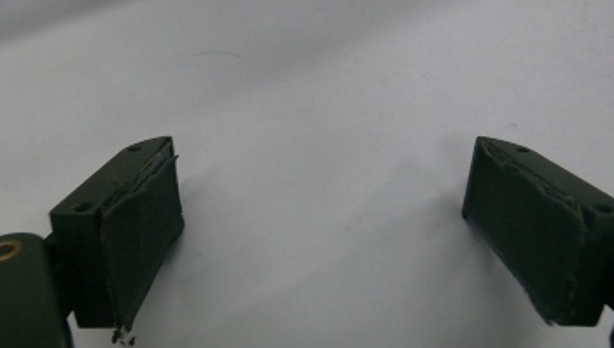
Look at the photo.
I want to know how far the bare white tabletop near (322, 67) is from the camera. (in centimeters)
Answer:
12.6 centimeters.
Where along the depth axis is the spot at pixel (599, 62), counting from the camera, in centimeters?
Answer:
13.1 centimeters.
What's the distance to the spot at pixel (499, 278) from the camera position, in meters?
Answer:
0.099 meters.
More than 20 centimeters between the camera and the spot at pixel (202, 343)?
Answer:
Nope.
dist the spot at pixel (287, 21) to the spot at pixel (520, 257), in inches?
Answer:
4.1 inches.
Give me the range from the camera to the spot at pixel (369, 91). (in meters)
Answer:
0.122 meters.
